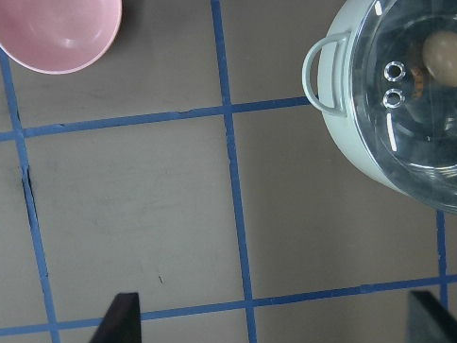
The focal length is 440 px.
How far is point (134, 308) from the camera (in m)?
0.139
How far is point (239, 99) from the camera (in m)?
0.500
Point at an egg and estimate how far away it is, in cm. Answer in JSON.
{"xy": [447, 51], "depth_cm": 42.1}
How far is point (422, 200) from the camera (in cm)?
38.6
